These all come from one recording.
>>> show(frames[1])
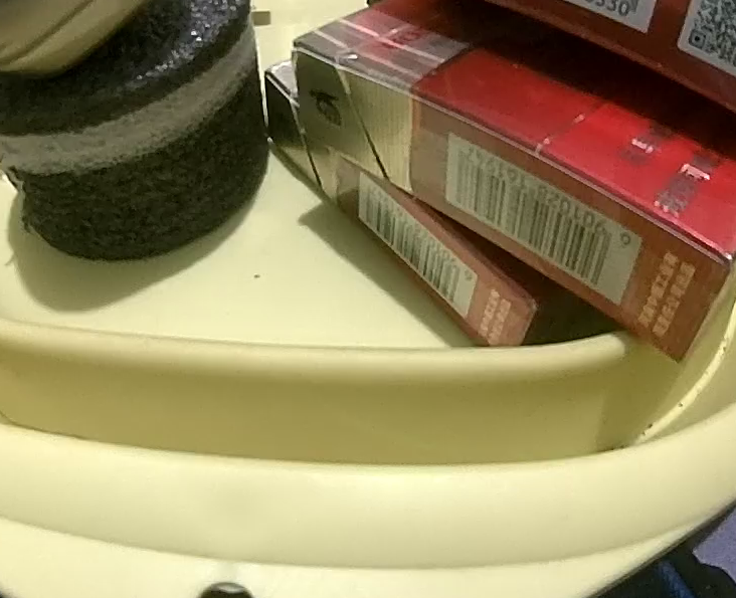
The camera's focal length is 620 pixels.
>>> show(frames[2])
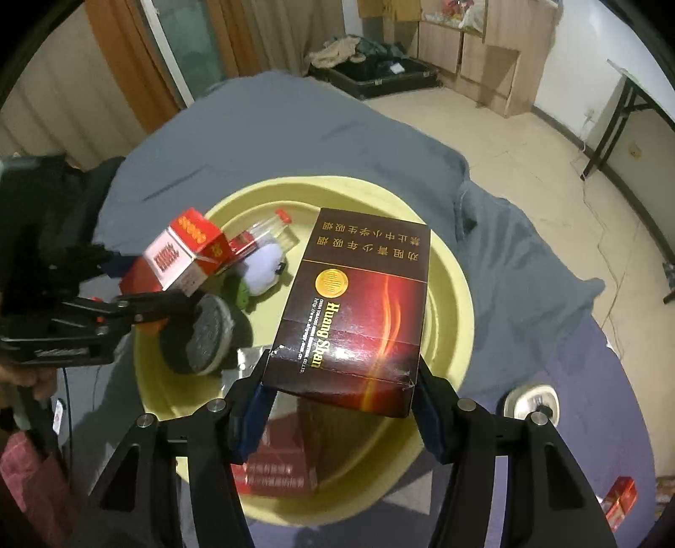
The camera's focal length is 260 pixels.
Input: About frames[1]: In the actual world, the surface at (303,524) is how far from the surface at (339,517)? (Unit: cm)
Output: Close to 0.3 centimeters.
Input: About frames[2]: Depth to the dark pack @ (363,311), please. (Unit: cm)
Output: About 10.4 centimeters.
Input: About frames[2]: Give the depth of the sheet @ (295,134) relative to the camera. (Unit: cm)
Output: Close to 33.5 centimeters.
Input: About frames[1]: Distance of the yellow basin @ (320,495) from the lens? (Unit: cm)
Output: 5.2 centimeters.
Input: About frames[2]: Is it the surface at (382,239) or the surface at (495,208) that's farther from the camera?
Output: I think the surface at (495,208).
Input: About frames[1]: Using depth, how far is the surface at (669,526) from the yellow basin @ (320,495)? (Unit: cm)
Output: Around 3.5 centimeters, point to point.
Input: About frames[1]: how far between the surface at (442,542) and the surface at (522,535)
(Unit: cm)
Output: 0.8 centimeters or so.
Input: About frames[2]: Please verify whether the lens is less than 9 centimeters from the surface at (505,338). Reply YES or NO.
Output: NO.
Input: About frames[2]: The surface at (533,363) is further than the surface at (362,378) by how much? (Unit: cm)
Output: About 7.9 centimeters further away.
